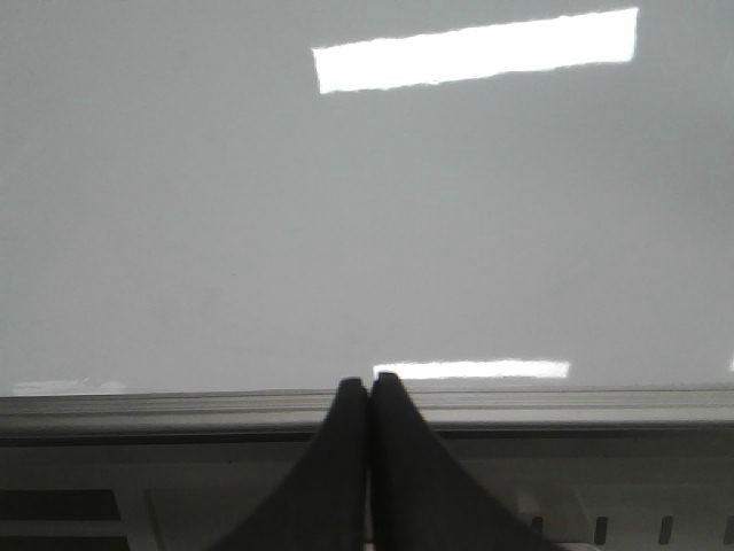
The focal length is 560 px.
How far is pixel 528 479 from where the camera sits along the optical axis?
34.8 centimetres

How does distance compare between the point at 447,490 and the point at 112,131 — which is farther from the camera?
the point at 112,131

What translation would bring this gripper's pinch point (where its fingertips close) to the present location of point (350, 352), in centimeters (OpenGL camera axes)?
(-1.2, -1.6, -18.0)

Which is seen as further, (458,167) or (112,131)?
(112,131)

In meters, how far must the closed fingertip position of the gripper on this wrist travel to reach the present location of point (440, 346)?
0.18

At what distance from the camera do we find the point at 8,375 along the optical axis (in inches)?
12.33

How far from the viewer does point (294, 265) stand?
1.017ft

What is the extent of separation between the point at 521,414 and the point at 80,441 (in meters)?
0.23

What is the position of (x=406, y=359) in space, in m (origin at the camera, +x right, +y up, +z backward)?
(0.018, -0.051, -0.294)

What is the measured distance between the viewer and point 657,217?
295mm

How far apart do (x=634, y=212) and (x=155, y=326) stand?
0.27 meters

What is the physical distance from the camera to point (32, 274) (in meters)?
0.32

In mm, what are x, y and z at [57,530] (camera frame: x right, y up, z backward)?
(-215, -183, -387)

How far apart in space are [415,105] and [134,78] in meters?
0.17

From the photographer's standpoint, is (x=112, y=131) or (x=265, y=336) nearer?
(x=265, y=336)

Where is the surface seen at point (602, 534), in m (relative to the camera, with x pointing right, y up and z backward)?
(0.148, -0.174, -0.364)

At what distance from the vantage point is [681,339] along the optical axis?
11.17 inches

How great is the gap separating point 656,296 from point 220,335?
0.23 m

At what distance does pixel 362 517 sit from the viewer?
6.9 cm

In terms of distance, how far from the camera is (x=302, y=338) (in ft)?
0.99

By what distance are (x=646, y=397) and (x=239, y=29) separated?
0.992 ft

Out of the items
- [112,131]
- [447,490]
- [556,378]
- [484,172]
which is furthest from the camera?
[112,131]

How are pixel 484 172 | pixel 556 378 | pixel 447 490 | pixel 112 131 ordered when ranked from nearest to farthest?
pixel 447 490 → pixel 556 378 → pixel 484 172 → pixel 112 131

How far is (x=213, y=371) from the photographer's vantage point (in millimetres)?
302

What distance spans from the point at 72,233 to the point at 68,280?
0.03 m

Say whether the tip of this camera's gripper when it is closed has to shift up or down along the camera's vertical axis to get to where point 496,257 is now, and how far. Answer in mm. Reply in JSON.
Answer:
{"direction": "up", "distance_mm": 35}

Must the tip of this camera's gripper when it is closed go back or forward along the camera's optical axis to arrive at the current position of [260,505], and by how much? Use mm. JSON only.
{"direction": "back", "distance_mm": 46}
